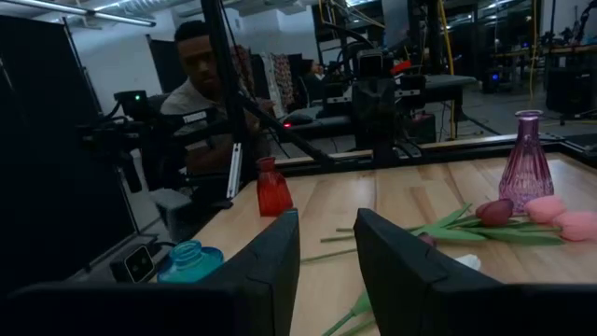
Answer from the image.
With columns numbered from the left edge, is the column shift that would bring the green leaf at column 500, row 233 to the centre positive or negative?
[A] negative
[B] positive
A

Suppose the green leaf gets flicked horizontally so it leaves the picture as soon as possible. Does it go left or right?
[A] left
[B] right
B

